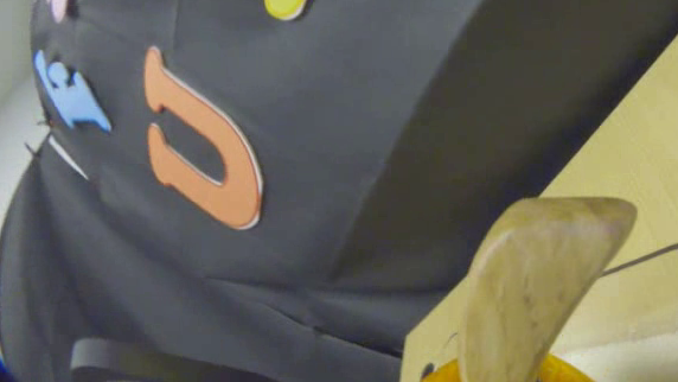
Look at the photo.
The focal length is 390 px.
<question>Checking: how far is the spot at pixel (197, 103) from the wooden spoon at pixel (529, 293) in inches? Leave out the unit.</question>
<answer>23.0</answer>
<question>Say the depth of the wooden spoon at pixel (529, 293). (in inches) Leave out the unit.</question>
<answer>2.9</answer>
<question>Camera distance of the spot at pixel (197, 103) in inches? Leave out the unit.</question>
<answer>22.1</answer>
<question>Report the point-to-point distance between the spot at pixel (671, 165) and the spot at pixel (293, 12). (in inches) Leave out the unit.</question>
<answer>16.1</answer>
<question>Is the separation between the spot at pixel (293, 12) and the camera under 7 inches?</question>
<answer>Nope.</answer>
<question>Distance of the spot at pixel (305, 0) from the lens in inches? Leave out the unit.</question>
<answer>14.8</answer>
